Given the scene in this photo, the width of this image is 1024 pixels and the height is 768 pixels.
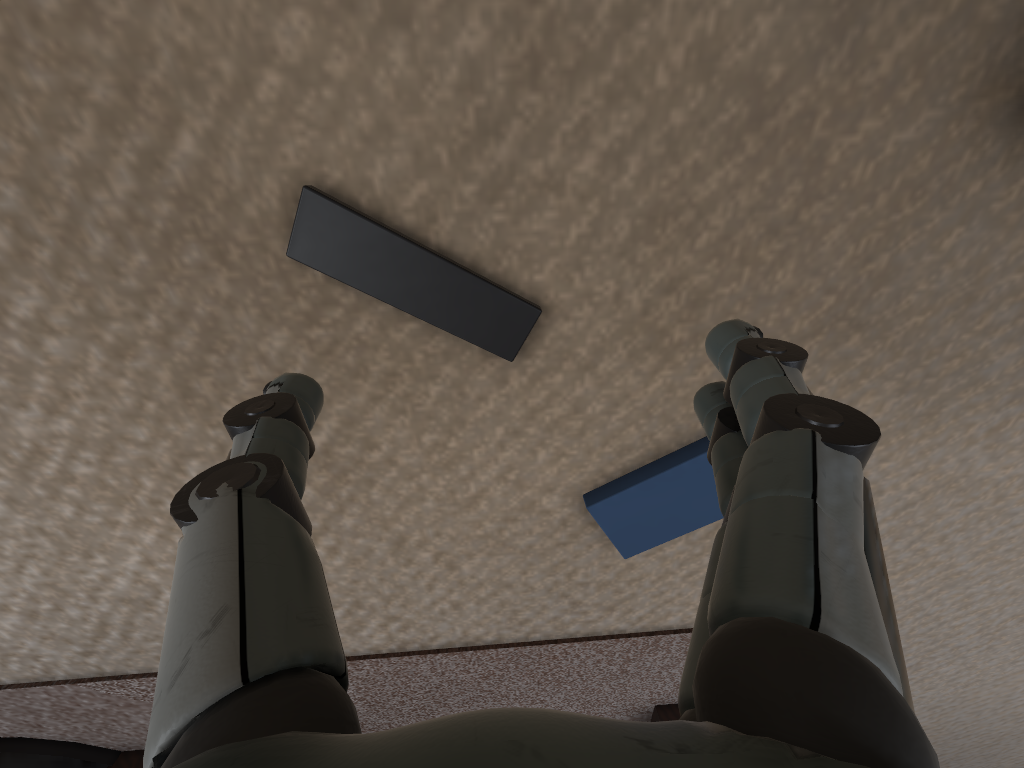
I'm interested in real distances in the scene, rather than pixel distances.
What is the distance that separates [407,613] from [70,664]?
0.467 meters

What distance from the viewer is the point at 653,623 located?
0.517m

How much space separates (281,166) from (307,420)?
0.215m

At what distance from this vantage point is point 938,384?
346 millimetres

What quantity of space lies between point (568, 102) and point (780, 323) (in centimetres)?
24.2

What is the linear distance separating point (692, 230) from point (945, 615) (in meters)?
0.743

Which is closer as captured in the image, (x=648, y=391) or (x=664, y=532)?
(x=648, y=391)

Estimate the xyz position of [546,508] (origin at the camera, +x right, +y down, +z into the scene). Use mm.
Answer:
(38, 136, 398)

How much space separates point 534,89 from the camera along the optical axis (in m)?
0.226

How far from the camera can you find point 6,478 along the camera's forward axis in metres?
0.344

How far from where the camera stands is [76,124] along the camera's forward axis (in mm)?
223

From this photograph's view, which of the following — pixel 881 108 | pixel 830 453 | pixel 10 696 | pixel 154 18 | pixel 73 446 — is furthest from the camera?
pixel 10 696

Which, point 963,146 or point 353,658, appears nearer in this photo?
point 963,146

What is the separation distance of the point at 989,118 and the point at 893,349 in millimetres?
169

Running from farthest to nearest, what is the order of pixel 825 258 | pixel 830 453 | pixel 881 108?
pixel 825 258 > pixel 881 108 > pixel 830 453

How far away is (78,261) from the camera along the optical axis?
259 millimetres

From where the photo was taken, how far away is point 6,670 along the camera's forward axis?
493 mm

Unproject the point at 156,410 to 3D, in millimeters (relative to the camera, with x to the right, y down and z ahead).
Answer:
(-310, 23, 318)

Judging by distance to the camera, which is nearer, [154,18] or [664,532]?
[154,18]

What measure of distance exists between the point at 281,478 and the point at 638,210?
0.272m

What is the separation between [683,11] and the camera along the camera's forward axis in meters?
0.212

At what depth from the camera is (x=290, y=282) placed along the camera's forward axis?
273 millimetres

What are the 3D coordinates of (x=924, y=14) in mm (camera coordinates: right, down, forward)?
(246, -221, 218)
